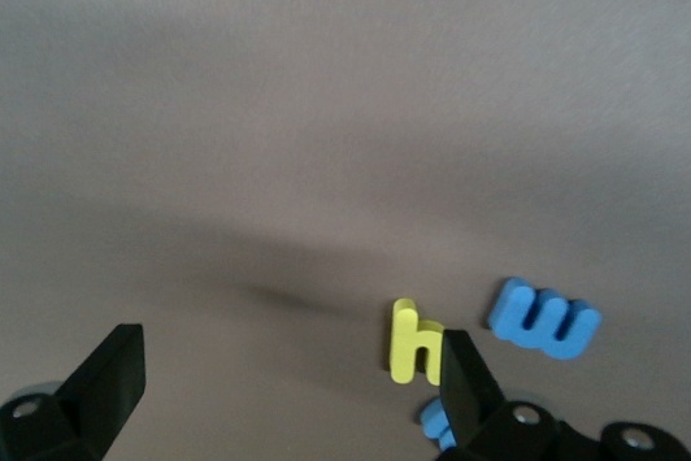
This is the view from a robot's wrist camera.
1. is the blue rounded letter at [433, 423] on the right or left of the robot hand in this shot?
right
2. Express, in the camera's frame, the shift needed to bring the yellow lowercase letter at [414, 343] to the location of the blue rounded letter at [433, 423]: left/right, up/down, forward/back.
9 mm right, then 37 mm down, then 9 mm forward
